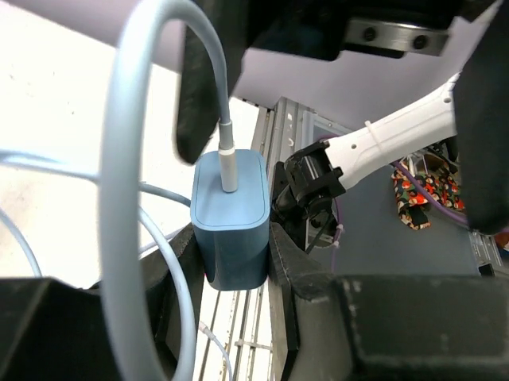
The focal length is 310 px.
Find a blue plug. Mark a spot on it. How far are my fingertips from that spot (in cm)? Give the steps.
Where the fingertips would meet: at (237, 228), depth ≈ 14.9 cm
Blue plug: at (231, 221), depth ≈ 10.3 cm
Ahead = object depth - fingertip depth = 10.3 - 14.9 = -4.6 cm
Right of the fingertips ≈ 0.0 cm
Down from the fingertips ≈ -0.7 cm
Distance = √(ahead² + right² + down²) = √((-4.6)² + 0.0² + (-0.7)²) = 4.7 cm
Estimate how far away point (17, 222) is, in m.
0.388
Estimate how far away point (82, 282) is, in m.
0.382
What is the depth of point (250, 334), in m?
0.426
